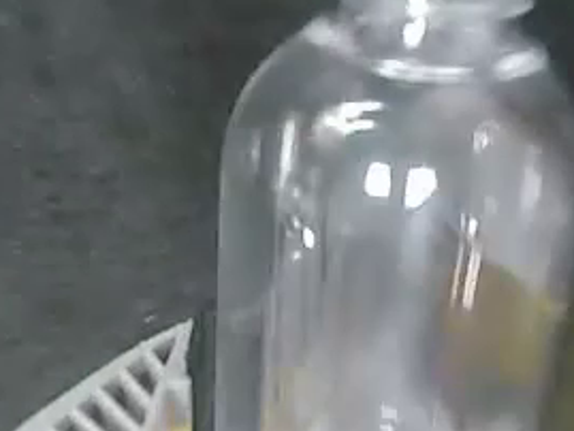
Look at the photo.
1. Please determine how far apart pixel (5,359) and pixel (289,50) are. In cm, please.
It comes to 6.7 cm.
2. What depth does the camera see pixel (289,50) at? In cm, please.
Somewhere near 12.5 cm.
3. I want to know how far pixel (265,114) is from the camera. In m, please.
I'd estimate 0.125 m.
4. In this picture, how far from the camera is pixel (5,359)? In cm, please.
15.1 cm, roughly.
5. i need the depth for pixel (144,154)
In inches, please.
Approximately 5.3 in.
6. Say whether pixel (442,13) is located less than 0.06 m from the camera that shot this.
nope
